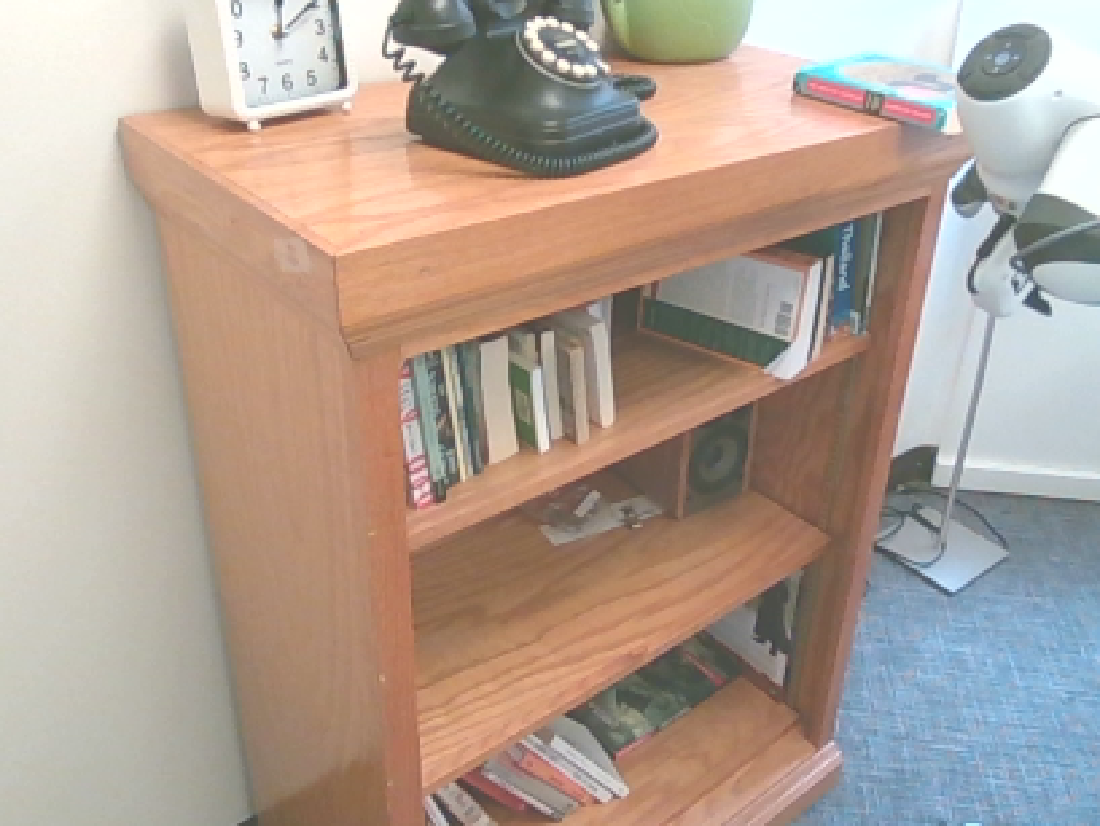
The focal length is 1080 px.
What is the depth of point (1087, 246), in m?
0.73
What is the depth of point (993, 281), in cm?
91.3
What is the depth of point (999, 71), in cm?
77.4
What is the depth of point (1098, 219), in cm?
72.8
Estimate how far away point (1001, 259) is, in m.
0.91
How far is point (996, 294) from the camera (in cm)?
92.3
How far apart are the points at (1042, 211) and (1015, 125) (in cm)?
6.9
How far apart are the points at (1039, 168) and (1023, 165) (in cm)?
1.4
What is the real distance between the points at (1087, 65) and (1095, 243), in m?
0.13
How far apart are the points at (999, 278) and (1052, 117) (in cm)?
17.1
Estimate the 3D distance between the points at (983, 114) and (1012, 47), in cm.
5.0
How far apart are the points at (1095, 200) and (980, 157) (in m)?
0.12
